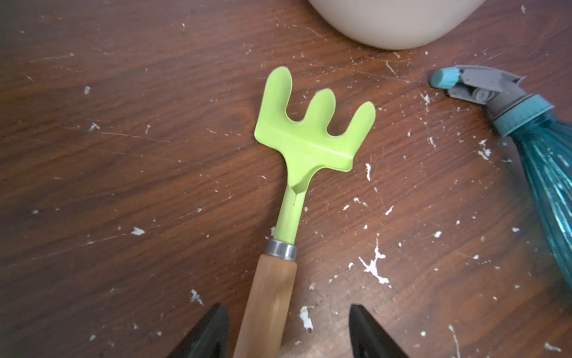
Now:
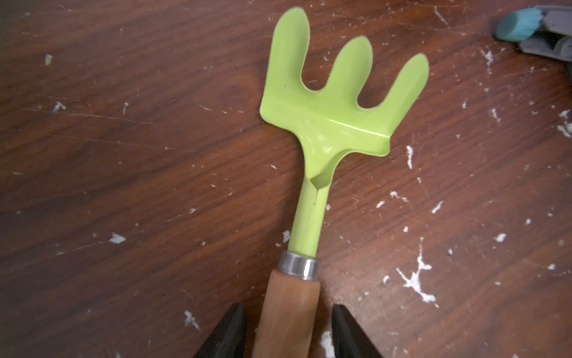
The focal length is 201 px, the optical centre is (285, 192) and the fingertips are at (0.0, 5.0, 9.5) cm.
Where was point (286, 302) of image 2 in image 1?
[271, 275]
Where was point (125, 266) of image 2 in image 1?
[143, 253]
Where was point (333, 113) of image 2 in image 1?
[309, 138]
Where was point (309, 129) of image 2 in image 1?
[292, 149]
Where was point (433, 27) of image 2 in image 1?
[385, 76]
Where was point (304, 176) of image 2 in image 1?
[286, 184]
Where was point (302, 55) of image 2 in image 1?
[286, 97]
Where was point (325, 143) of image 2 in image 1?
[303, 160]
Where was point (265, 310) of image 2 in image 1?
[255, 283]
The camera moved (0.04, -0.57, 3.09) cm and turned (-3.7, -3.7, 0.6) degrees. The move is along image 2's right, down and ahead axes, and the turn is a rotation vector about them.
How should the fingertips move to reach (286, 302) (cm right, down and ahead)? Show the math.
Match in image 1: (271, 275)
Lens distortion: small
With the camera's turn undone = (271, 275) rotated by (3.7, 3.7, -0.6) degrees = (285, 260)
Disparity in y = 260 − 302 = -42 px
Pixels from centre = 260 − 192 = 68 px
Depth = (focal length × move down − pixels from centre × move ahead) ÷ disparity = (201 × (-0.57) − 68 × 3.09) ÷ (-42) = (-114.57 − 210.12) ÷ (-42) = -324.69 ÷ (-42) = 7.7 cm
Right of the camera ≈ 0.0 cm
Down from the camera ≈ 4.0 cm
From the fingertips = (right, down, depth) − fingertips = (0.0, 4.0, 7.7) − (0.0, 5.0, 9.5) = (0.0, -1.0, -1.8) cm
Between the fingers? maybe
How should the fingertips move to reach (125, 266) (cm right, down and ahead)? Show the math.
Match in image 1: (143, 253)
Lens distortion: small
With the camera's turn undone = (143, 253) rotated by (3.7, 3.7, -0.6) degrees = (164, 238)
Disparity in x = 164 − 125 = 39 px
Pixels from centre = 164 − 285 = -121 px
Depth = (focal length × move right − pixels from centre × move ahead) ÷ disparity = (201 × 0.04 − (-121) × 3.09) ÷ 39 = (8.04 − (-373.89)) ÷ 39 = 381.93 ÷ 39 = 9.8 cm
Right of the camera ≈ -7.8 cm
Down from the camera ≈ 3.3 cm
From the fingertips = (right, down, depth) − fingertips = (-7.8, 3.3, 9.8) − (0.0, 5.0, 9.5) = (-7.8, -1.7, 0.3) cm
Between the fingers? no
